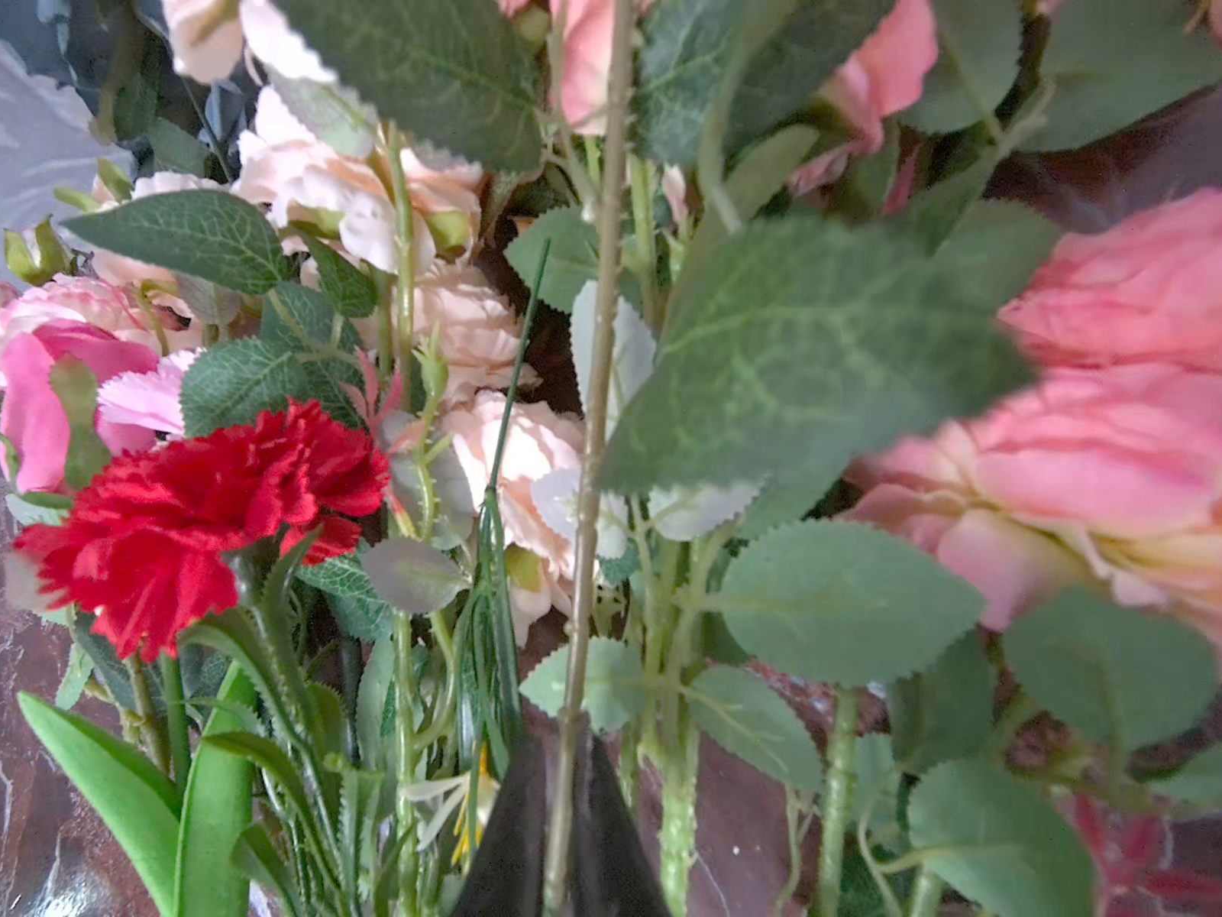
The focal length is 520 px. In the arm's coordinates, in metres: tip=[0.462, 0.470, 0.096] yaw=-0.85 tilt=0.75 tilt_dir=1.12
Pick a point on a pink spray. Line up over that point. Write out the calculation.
Pink spray: at (1109, 477)
Where the gripper would land: (557, 756)
Gap right in the picture ≈ 0.094 m
Gap up in the picture ≈ 0.046 m
Picture right, in the arm's axes = (cos(yaw), sin(yaw)) = (cos(-0.85), sin(-0.85)) = (0.660, -0.751)
Picture up, in the arm's axes = (-sin(yaw), cos(yaw)) = (0.751, 0.660)
Move = gap right × picture right + gap up × picture up = 0.094 × (0.660, -0.751) + 0.046 × (0.751, 0.660) = (0.097, -0.040) m
New position = tip + move = (0.462, 0.470) + (0.097, -0.040) = (0.559, 0.430) m
Distance to move = √(0.097² + (-0.040)²) = 0.105 m
Lined up to begin with (within 0.02 m)? 0.105 ≥ 0.02, so no
